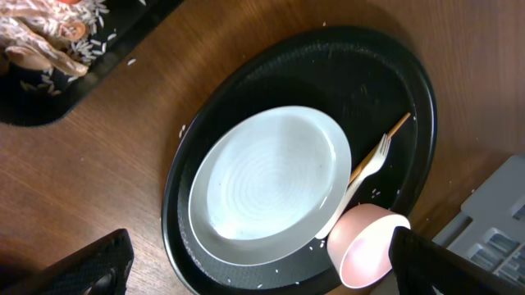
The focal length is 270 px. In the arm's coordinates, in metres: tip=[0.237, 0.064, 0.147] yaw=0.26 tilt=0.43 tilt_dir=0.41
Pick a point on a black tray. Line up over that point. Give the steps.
Black tray: at (341, 70)
Going straight down, the gripper lands at: (190, 127)
Offset right in the picture ≈ 0.159 m
Offset up in the picture ≈ 0.037 m
Picture right, in the arm's axes = (cos(yaw), sin(yaw)) = (cos(0.26), sin(0.26)) = (0.966, 0.257)
Picture up, in the arm's axes = (-sin(yaw), cos(yaw)) = (-0.257, 0.966)
Move = offset right * picture right + offset up * picture up = 0.159 * (0.966, 0.257) + 0.037 * (-0.257, 0.966) = (0.144, 0.077) m
New position = tip + move = (0.237, 0.064) + (0.144, 0.077) = (0.381, 0.141) m
Distance to move = sqrt(0.144^2 + 0.077^2) = 0.163 m
Lined up before moving (within 0.02 m)? 0.163 >= 0.02, so no
